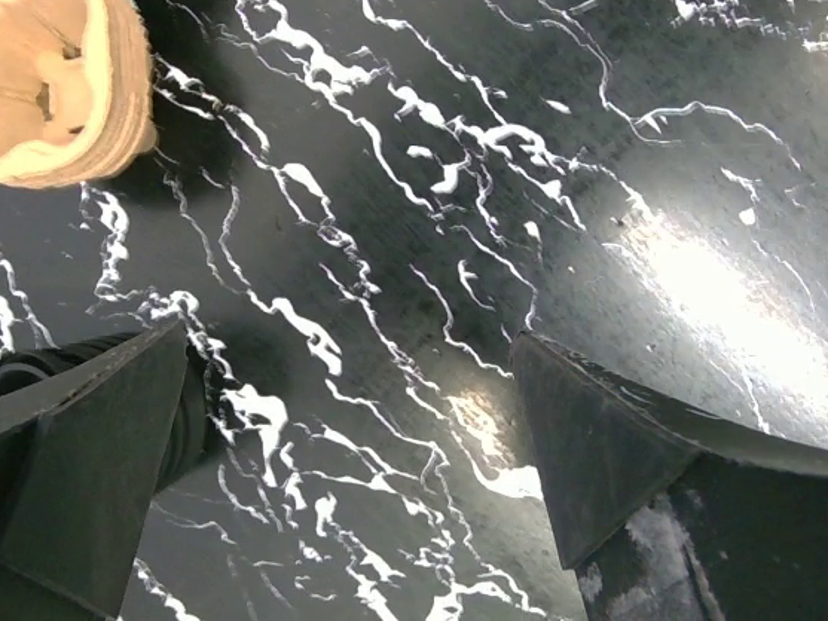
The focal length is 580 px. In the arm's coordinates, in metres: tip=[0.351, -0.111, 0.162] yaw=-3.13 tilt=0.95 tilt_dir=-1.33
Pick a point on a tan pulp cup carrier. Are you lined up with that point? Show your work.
Tan pulp cup carrier: at (40, 42)
Going straight down, the gripper lands at: (440, 324)
Error right in the image ~ -0.216 m
Error up in the image ~ 0.153 m
Image right, in the arm's axes = (cos(yaw), sin(yaw)) = (cos(-3.13), sin(-3.13)) = (-1.000, -0.012)
Image up, in the arm's axes = (-sin(yaw), cos(yaw)) = (0.012, -1.000)
Move = error right * image right + error up * image up = -0.216 * (-1.000, -0.012) + 0.153 * (0.012, -1.000) = (0.218, -0.150) m
Target = tip + move = (0.351, -0.111) + (0.218, -0.150) = (0.569, -0.261) m
Length of the move = sqrt(0.218**2 + (-0.150)**2) = 0.265 m
Lined up (within 0.02 m)? 0.265 >= 0.02, so no
